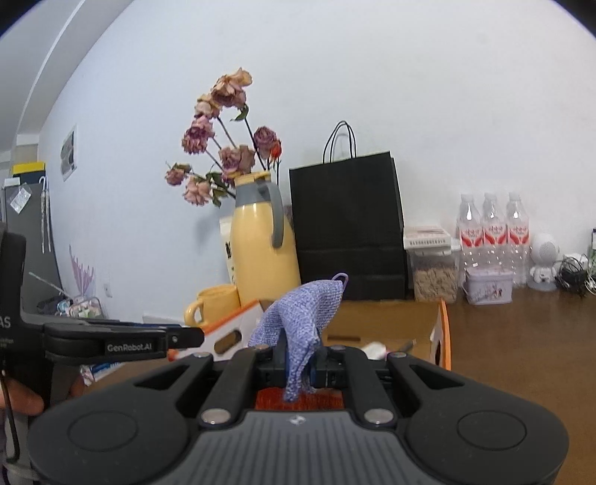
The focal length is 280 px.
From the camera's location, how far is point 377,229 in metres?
0.568

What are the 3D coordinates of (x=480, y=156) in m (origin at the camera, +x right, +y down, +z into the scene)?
(0.436, -0.270, 0.518)

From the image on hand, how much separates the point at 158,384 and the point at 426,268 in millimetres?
552

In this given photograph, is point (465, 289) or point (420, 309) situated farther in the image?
point (465, 289)

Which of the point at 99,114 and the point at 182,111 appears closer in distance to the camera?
the point at 182,111

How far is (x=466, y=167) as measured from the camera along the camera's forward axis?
54.3 cm

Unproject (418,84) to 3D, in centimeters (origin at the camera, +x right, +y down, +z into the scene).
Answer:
(30.0, -46.1, 53.1)

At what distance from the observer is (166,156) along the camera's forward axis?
93.5 cm

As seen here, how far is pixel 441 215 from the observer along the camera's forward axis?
601 millimetres

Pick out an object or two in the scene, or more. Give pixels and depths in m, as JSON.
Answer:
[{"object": "purple cloth pouch", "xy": [302, 321], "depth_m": 0.125}]

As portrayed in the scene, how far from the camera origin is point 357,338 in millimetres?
442

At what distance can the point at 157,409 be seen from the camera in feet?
0.176

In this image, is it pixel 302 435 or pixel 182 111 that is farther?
pixel 182 111

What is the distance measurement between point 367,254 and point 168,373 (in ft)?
1.812

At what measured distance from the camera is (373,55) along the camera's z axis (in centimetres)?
55.1

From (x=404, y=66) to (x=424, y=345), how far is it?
0.654 m

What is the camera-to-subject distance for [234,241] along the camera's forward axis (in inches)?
22.07

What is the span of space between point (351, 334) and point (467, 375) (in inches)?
8.12
